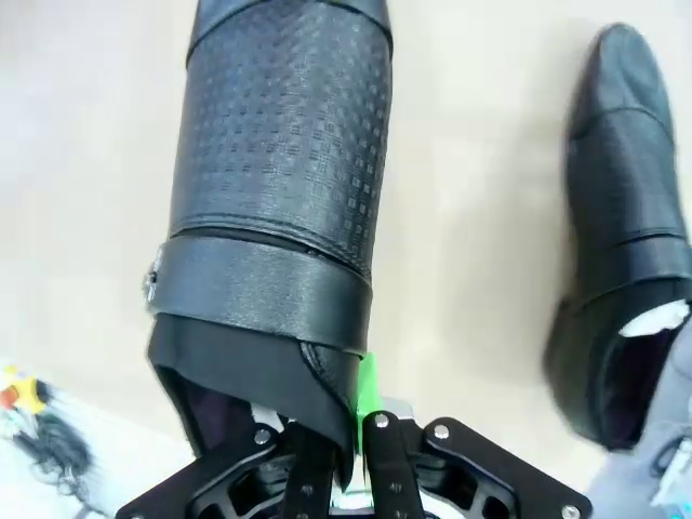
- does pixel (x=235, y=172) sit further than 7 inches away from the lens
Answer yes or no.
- No.
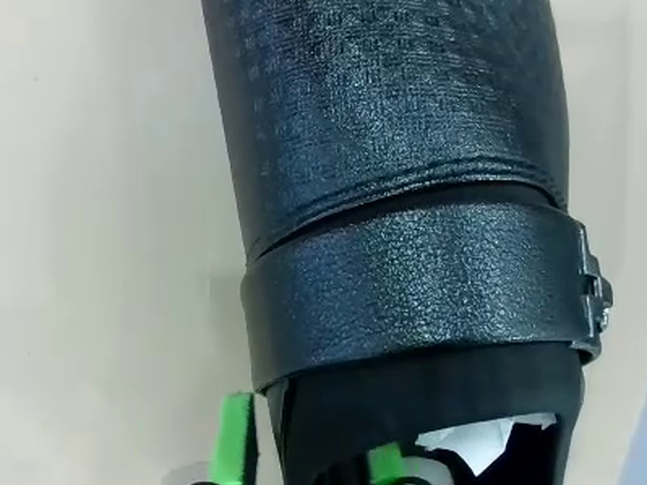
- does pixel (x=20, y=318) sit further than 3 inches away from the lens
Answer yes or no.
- Yes.
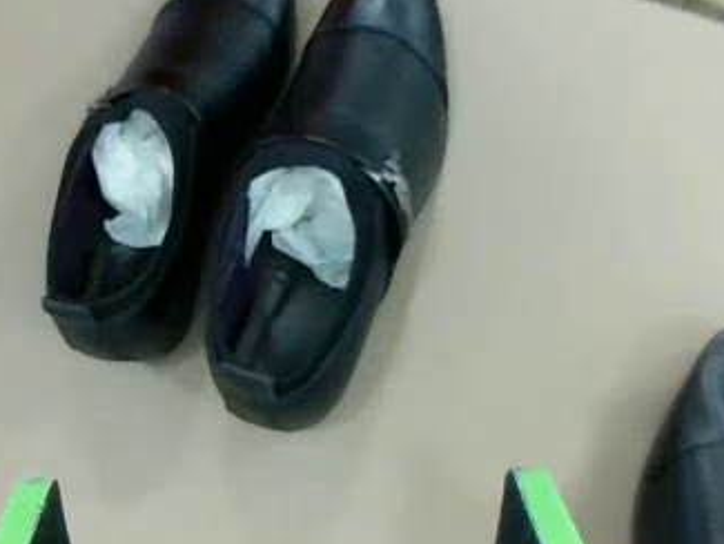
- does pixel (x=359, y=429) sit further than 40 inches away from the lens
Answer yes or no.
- No.
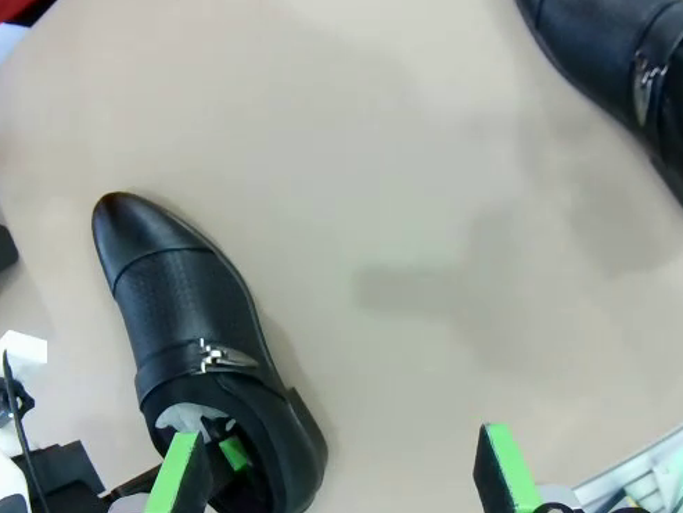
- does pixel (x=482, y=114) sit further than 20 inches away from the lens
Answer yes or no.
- No.
